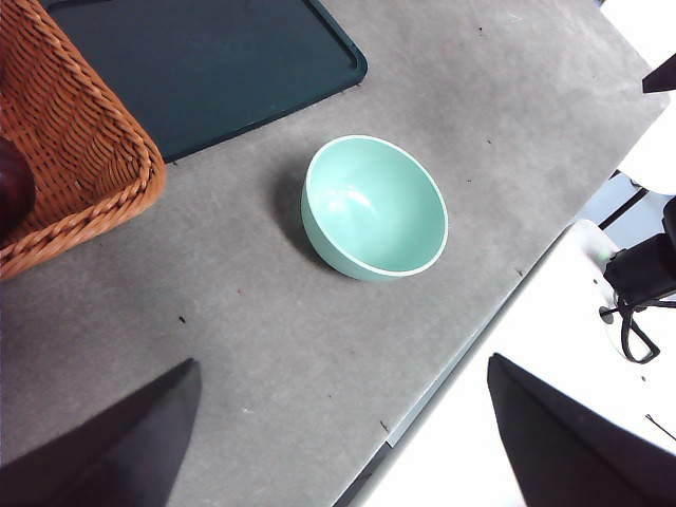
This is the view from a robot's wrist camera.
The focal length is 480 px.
Compare the bowl at pixel (372, 205) and the dark tray at pixel (205, 71): which one is closer to the gripper's fingertips?
1) the bowl
2) the dark tray
1
Which direction, right or left, would a robot push the dark tray at pixel (205, 71) to get it to the wicker basket at pixel (97, 168)?
1) right
2) left
2
Moving 500 mm along the pointing direction, do the gripper's fingertips overshoot the wicker basket at pixel (97, 168)?
1) Yes
2) No
1
